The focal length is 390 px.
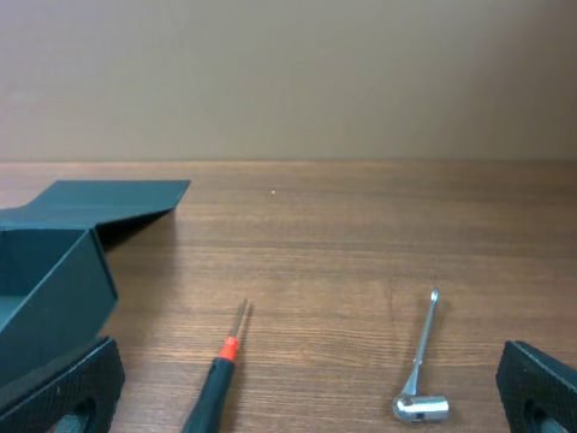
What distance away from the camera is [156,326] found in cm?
33.8

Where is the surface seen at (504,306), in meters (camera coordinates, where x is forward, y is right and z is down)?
(0.337, 0.193, 0.080)

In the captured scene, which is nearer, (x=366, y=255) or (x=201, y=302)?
(x=201, y=302)

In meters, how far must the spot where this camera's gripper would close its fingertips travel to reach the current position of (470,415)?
0.222

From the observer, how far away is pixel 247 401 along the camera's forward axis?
0.275 meters

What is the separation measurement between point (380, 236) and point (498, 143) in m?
0.303

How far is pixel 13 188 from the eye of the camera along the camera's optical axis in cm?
57.7

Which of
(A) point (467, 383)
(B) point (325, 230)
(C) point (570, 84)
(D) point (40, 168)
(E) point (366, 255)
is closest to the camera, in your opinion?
(A) point (467, 383)

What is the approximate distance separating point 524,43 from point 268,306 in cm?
49.1

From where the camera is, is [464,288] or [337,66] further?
[337,66]

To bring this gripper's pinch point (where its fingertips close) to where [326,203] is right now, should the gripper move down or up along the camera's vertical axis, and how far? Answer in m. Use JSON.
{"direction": "up", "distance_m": 0.051}

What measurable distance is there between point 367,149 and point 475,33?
0.217 metres

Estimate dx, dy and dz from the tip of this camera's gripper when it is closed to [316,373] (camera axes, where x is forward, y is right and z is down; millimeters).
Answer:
(196, 16, 83)

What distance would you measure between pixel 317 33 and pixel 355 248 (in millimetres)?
302

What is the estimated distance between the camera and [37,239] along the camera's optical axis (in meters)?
0.335

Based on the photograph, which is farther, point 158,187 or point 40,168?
point 40,168

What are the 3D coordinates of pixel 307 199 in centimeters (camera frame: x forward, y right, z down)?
(51.6, 2.5, -2.3)

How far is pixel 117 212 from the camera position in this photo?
0.507 metres

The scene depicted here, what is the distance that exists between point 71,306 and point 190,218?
0.655 ft

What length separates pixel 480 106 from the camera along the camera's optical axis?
1.835 ft

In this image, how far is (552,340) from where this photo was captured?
302 mm

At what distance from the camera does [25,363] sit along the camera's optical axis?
0.256 meters

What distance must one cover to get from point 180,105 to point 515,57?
0.484 meters

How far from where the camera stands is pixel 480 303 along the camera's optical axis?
1.118 feet

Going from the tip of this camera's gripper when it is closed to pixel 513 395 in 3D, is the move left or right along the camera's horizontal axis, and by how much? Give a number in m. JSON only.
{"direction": "right", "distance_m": 0.046}

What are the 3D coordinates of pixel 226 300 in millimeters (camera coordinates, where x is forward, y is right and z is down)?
(362, -56, 77)

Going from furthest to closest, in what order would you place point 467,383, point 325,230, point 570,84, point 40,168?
point 40,168 → point 570,84 → point 325,230 → point 467,383
